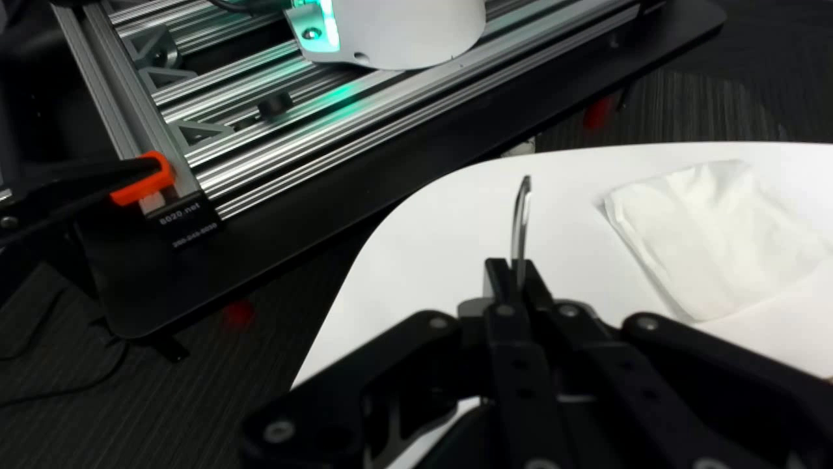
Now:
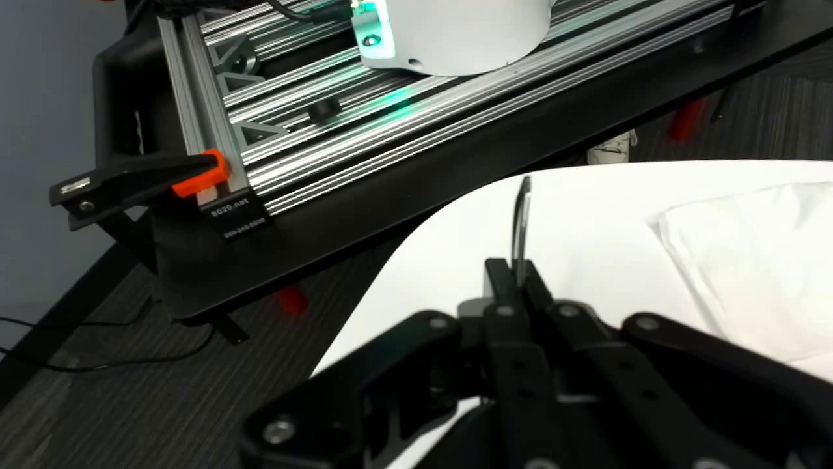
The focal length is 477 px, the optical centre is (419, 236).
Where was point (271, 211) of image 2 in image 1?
[222, 215]
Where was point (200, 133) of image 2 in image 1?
[131, 134]
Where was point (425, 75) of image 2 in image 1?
[372, 70]
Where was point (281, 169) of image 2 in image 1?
[233, 170]
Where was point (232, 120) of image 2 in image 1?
[166, 119]
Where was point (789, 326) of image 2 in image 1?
[721, 285]
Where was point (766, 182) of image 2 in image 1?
[685, 161]
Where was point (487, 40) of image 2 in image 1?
[433, 35]
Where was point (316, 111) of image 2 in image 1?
[268, 107]
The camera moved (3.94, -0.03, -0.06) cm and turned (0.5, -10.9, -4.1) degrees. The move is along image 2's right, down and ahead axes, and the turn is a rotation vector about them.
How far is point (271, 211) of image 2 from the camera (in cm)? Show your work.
In image 1: (222, 215)
Lens distortion: small
Corrected for the turn = (222, 215) rotated by (-0.5, 10.9, 4.1) degrees = (323, 210)
Parallax in x = 323 - 271 = 52 px
Pixels from centre = 323 - 419 = -96 px
Depth = (focal length · move right - pixels from centre · move ahead) / parallax = (477 · 3.94 - (-96) · (-0.06)) / 52 = (1879.38 - 5.76) / 52 = 1873.62 / 52 = 36.0 cm
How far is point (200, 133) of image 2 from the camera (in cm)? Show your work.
In image 1: (131, 134)
Lens distortion: small
Corrected for the turn = (131, 134) rotated by (-0.5, 10.9, 4.1) degrees = (251, 131)
Parallax in x = 251 - 200 = 51 px
Pixels from centre = 251 - 419 = -168 px
Depth = (focal length · move right - pixels from centre · move ahead) / parallax = (477 · 3.94 - (-168) · (-0.06)) / 51 = (1879.38 - 10.08) / 51 = 1869.3 / 51 = 36.7 cm
